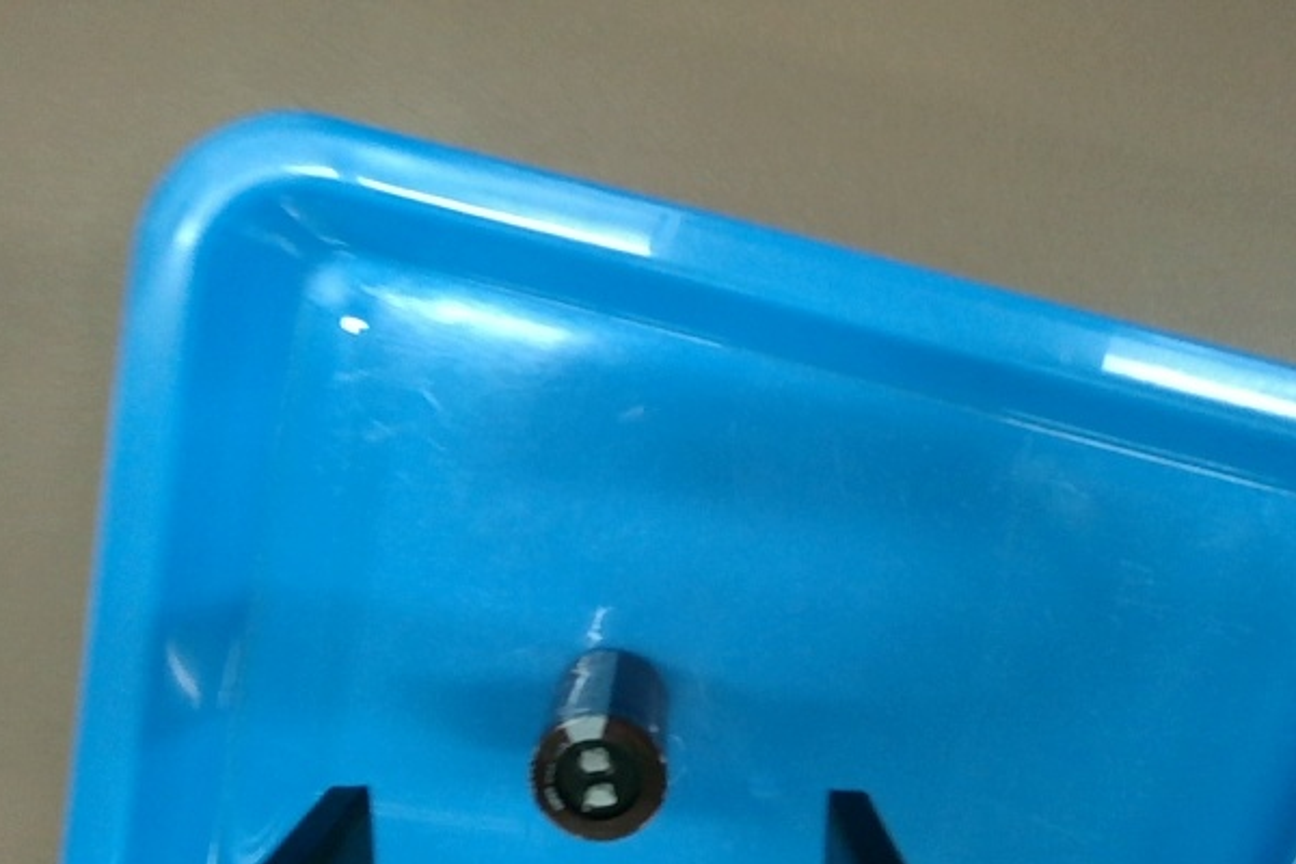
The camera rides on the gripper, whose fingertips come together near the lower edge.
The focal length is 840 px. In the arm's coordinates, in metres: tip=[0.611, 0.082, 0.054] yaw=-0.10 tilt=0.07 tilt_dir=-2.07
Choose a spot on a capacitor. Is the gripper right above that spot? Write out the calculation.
Capacitor: at (597, 761)
Going straight down, the gripper lands at: (604, 805)
Error right in the image ≈ -0.002 m
Error up in the image ≈ 0.010 m
Image right, in the arm's axes = (cos(yaw), sin(yaw)) = (cos(-0.10), sin(-0.10)) = (0.995, -0.100)
Image up, in the arm's axes = (-sin(yaw), cos(yaw)) = (0.100, 0.995)
Move = error right × image right + error up × image up = -0.002 × (0.995, -0.100) + 0.010 × (0.100, 0.995) = (-0.001, 0.010) m
Target = tip + move = (0.611, 0.082) + (-0.001, 0.010) = (0.610, 0.092) m
Length of the move = √((-0.001)² + 0.010²) = 0.010 m
Lined up (within 0.02 m)? 0.010 < 0.02, so yes
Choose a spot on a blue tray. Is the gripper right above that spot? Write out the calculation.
Blue tray: at (962, 551)
Going straight down, the gripper lands at: (604, 805)
Error right in the image ≈ 0.088 m
Error up in the image ≈ 0.047 m
Image right, in the arm's axes = (cos(yaw), sin(yaw)) = (cos(-0.10), sin(-0.10)) = (0.995, -0.100)
Image up, in the arm's axes = (-sin(yaw), cos(yaw)) = (0.100, 0.995)
Move = error right × image right + error up × image up = 0.088 × (0.995, -0.100) + 0.047 × (0.100, 0.995) = (0.092, 0.038) m
Target = tip + move = (0.611, 0.082) + (0.092, 0.038) = (0.703, 0.120) m
Length of the move = √(0.092² + 0.038²) = 0.100 m
Lined up (within 0.02 m)? 0.100 ≥ 0.02, so no
